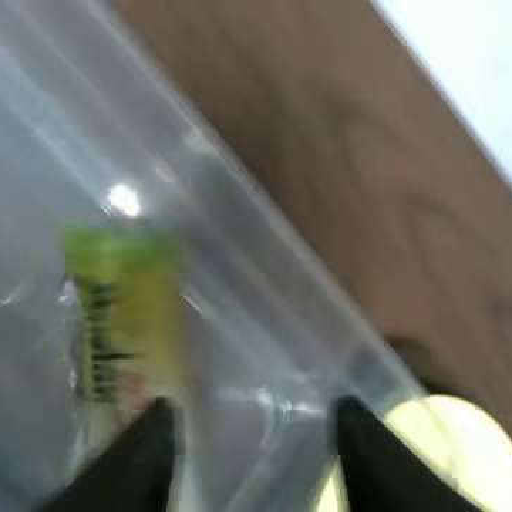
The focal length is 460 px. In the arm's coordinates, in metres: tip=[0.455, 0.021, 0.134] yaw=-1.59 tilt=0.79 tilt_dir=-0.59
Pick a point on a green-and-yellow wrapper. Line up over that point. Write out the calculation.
Green-and-yellow wrapper: at (123, 320)
Where the gripper would land: (108, 377)
Offset right in the image ≈ 0.004 m
Offset up in the image ≈ 0.026 m
Image right, in the arm's axes = (cos(yaw), sin(yaw)) = (cos(-1.59), sin(-1.59)) = (-0.019, -1.000)
Image up, in the arm's axes = (-sin(yaw), cos(yaw)) = (1.000, -0.019)
Move = offset right × image right + offset up × image up = 0.004 × (-0.019, -1.000) + 0.026 × (1.000, -0.019) = (0.026, -0.004) m
New position = tip + move = (0.455, 0.021) + (0.026, -0.004) = (0.481, 0.017) m
Length of the move = √(0.026² + (-0.004)²) = 0.026 m
Lined up before moving (within 0.02 m)? 0.026 ≥ 0.02, so no
